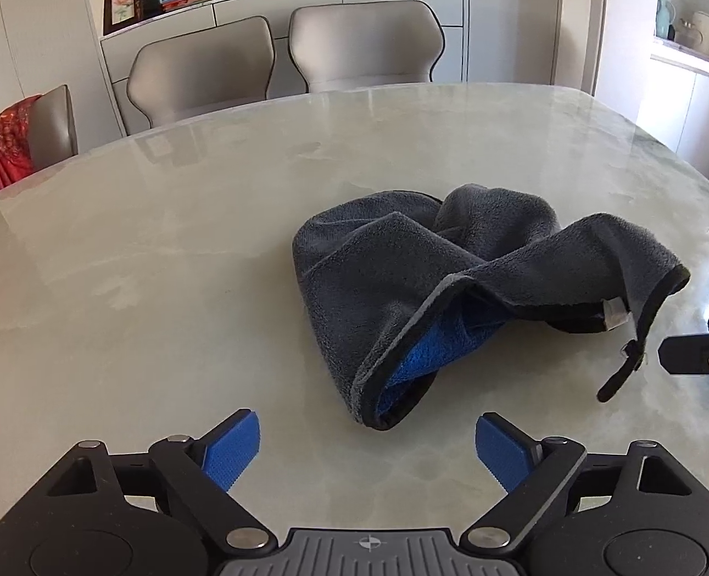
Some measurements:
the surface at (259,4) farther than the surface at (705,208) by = 72.1cm
